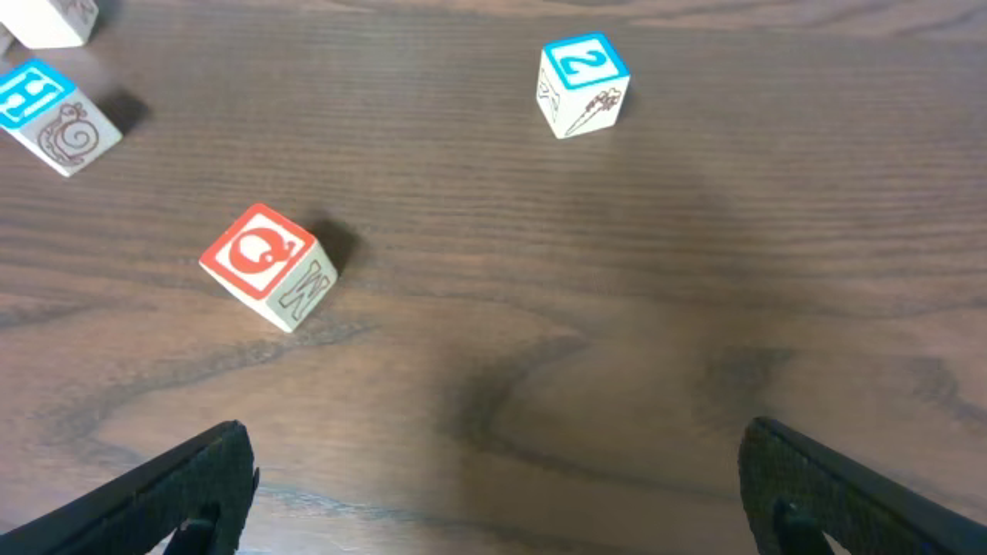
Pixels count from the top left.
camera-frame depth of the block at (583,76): 208 millimeters
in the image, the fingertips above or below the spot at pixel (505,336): Below
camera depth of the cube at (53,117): 204 millimeters
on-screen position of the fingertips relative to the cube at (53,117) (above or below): Below
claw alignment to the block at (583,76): Right: 39 millimeters, up: 60 millimeters
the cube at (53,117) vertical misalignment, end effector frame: Up: 45 millimeters
